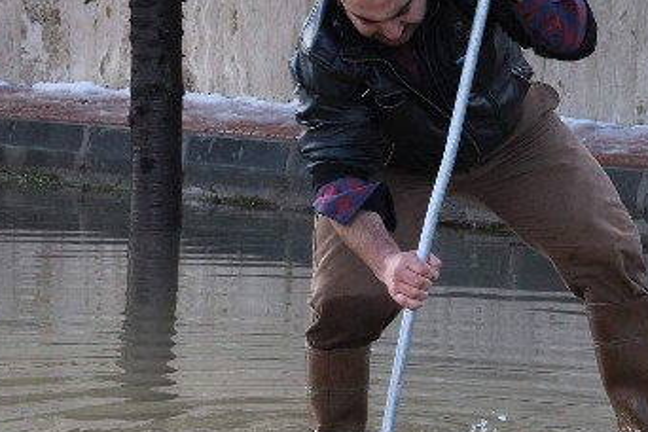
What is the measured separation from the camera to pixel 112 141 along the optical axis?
53.2ft

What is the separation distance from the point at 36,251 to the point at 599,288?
5.38 m

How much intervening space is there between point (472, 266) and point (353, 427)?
4.87 m

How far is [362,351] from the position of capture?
7145 mm

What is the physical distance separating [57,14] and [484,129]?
47.3 feet

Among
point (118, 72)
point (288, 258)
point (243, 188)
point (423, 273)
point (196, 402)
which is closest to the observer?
point (423, 273)

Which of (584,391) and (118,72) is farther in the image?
(118,72)

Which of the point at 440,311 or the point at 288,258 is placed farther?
the point at 288,258

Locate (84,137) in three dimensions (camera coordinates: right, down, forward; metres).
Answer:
(-1.64, -0.54, 16.40)

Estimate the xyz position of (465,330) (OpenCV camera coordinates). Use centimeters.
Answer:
(57, 46, 962)

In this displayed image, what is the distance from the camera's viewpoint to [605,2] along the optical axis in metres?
18.0

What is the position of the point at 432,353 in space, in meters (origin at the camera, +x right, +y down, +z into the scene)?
(0.41, 0.51, 8.93)

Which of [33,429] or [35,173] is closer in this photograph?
[33,429]

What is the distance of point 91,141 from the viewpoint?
16325 mm

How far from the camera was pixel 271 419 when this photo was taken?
24.3 feet

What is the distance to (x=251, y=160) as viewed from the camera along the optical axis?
15.4 metres

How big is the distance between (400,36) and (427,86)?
280 mm

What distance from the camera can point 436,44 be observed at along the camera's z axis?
655cm

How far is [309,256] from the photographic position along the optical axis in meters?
12.2

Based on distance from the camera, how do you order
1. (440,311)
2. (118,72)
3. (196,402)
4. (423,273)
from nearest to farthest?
(423,273), (196,402), (440,311), (118,72)

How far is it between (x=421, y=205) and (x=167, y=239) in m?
5.87

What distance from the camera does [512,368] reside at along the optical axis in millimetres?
8625

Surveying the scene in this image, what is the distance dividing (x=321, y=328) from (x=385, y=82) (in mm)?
980
